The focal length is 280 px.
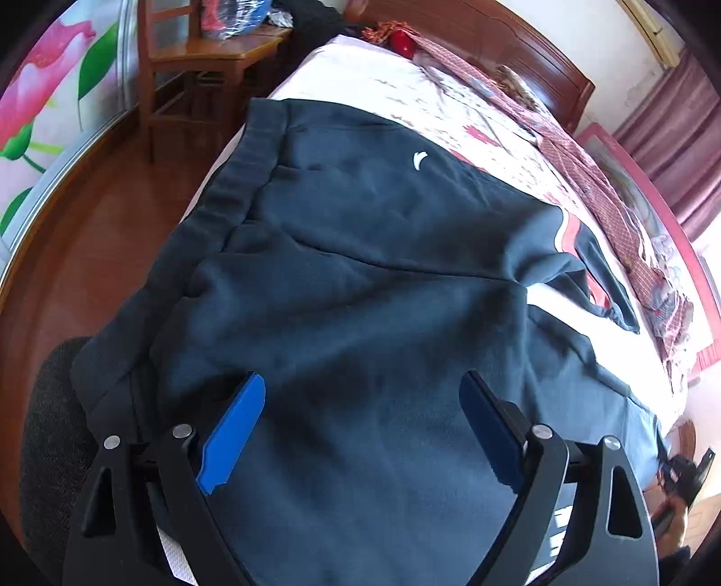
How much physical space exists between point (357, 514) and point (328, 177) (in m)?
0.219

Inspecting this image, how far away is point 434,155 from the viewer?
283 millimetres

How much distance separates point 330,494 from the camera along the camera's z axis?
103 mm

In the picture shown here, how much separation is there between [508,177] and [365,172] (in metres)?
0.385

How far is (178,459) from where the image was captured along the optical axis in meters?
0.051

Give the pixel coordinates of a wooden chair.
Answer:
[198,67]

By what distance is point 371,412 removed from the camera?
0.420ft

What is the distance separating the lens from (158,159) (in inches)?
33.48

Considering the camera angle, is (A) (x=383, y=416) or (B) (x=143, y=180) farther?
(B) (x=143, y=180)

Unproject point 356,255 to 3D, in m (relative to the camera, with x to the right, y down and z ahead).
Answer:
(-0.002, -0.030, 0.179)

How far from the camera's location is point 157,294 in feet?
0.376

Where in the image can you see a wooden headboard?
(517, 40)

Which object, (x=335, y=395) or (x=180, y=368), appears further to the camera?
(x=335, y=395)

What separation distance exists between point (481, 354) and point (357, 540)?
0.432ft

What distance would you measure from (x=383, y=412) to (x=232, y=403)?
0.076 meters

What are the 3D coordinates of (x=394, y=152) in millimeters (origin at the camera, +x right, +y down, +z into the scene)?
(35, -155, 255)

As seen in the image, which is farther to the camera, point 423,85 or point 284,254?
point 423,85

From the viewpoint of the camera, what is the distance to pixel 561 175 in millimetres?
780

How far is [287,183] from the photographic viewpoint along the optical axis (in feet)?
0.587
